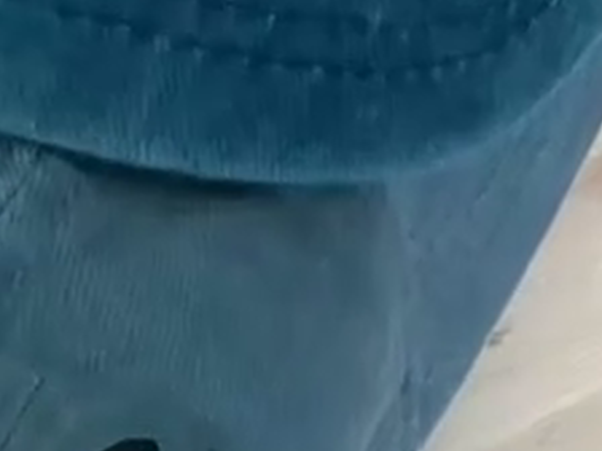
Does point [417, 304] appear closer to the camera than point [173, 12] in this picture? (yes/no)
No
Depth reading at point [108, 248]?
99 mm
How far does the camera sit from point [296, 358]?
105 mm
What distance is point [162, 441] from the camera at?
107 mm
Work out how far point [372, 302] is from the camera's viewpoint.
117 mm
